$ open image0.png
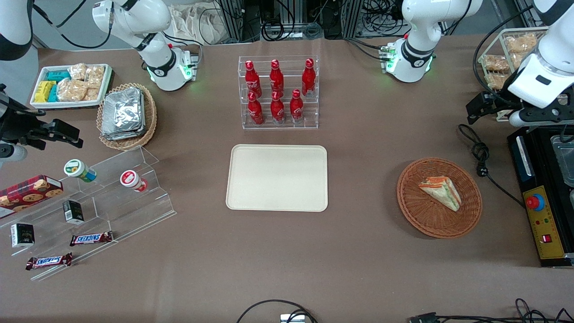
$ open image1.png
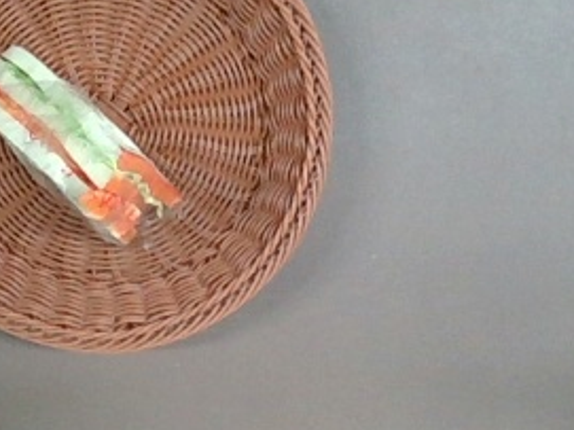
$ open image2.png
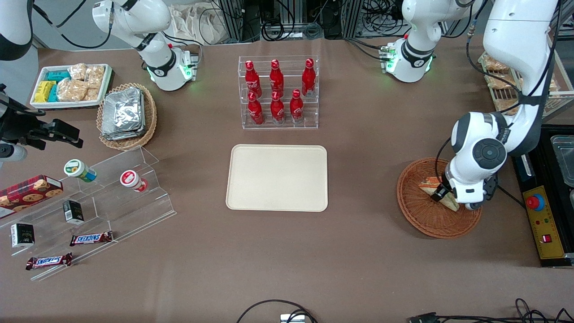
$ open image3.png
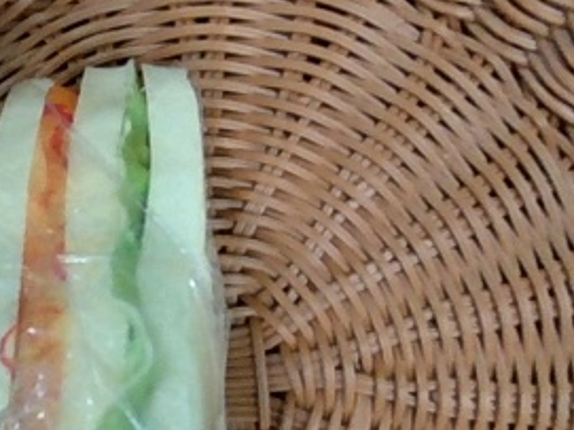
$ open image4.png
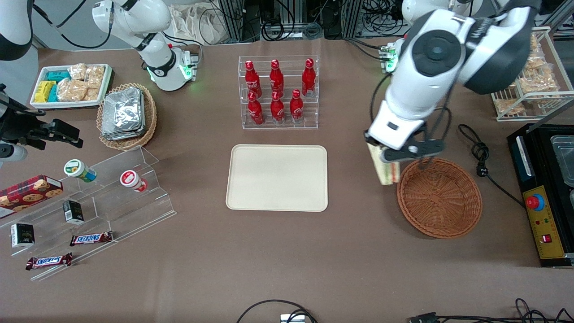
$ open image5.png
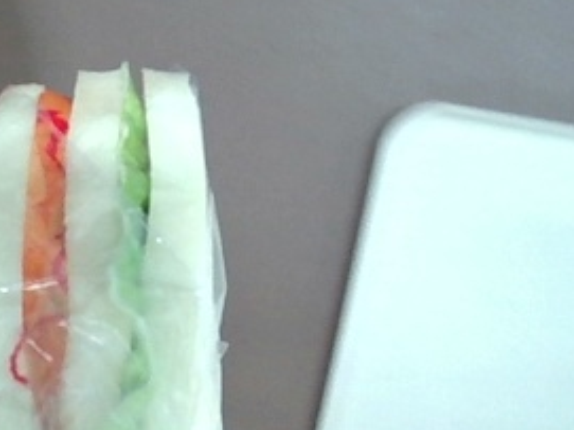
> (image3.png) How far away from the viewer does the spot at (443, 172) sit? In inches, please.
8.5 inches
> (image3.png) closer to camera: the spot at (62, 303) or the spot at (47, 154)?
the spot at (62, 303)
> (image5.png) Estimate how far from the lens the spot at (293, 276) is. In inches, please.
20.6 inches
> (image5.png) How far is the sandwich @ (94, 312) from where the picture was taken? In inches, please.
5.2 inches
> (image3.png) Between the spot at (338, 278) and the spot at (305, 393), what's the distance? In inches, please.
1.2 inches
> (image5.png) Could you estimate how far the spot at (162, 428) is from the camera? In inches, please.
5.0 inches
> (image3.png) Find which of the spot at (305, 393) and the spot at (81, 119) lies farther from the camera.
the spot at (305, 393)
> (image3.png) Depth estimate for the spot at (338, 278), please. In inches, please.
8.6 inches
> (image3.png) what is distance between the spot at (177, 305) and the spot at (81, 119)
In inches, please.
2.2 inches
